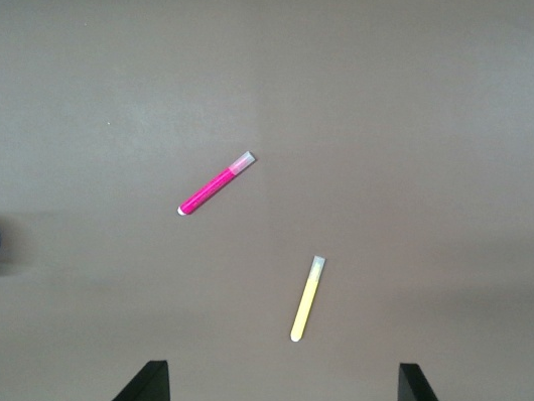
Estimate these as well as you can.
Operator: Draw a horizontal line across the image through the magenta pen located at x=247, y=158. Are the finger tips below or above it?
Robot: In the image, the finger tips are below the magenta pen located at x=247, y=158.
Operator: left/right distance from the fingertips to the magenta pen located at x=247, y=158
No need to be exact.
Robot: 8cm to the left to line up with the magenta pen located at x=247, y=158.
